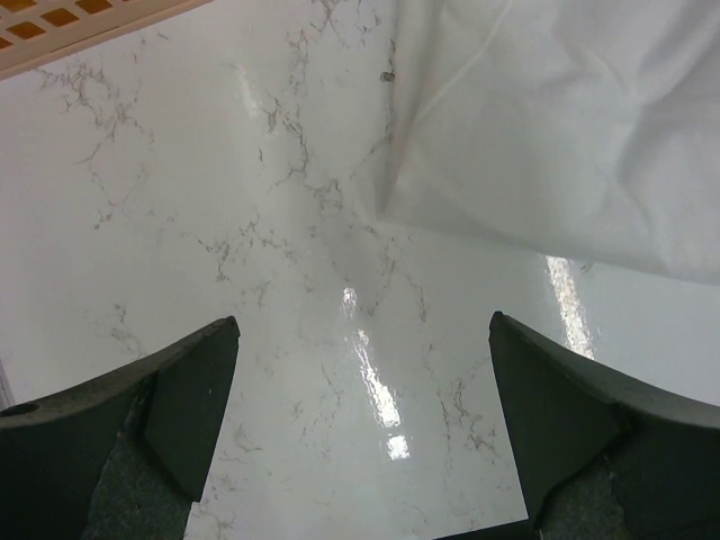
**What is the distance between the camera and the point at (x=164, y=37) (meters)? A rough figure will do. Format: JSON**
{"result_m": 0.26}

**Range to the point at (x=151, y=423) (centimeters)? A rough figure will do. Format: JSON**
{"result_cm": 9}

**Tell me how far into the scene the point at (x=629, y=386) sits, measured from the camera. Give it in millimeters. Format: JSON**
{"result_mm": 86}

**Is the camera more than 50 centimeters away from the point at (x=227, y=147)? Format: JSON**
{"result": false}

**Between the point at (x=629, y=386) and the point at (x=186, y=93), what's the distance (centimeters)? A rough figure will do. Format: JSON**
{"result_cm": 27}

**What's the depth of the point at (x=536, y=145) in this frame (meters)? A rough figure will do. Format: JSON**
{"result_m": 0.22}

